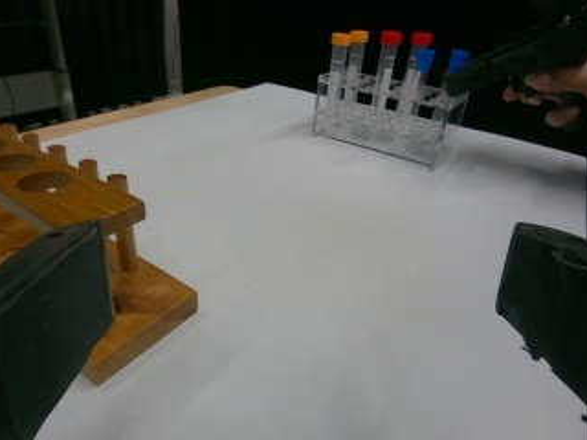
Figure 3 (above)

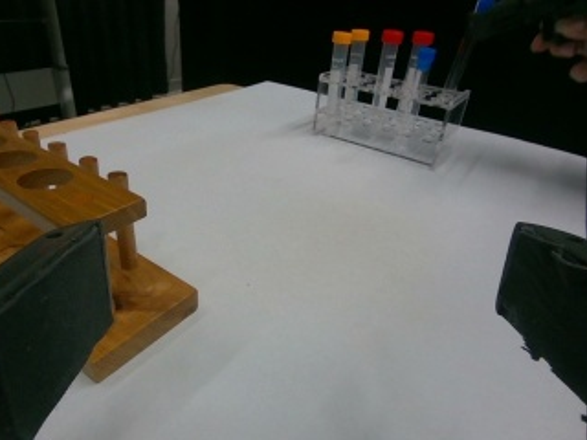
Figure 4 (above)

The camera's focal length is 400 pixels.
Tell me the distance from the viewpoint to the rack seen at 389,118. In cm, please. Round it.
48
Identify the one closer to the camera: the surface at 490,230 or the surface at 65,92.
surface at 490,230
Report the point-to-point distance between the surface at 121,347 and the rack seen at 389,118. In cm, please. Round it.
40
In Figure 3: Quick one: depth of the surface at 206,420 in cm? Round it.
17
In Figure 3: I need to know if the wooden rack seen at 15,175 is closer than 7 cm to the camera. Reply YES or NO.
NO
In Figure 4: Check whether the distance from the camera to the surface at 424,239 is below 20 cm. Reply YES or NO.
NO
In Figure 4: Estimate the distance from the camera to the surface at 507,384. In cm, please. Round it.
21
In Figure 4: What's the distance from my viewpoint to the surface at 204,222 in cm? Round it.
31
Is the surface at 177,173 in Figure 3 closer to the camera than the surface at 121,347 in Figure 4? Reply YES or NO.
NO
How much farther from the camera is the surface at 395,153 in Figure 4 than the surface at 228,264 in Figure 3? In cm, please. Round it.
20
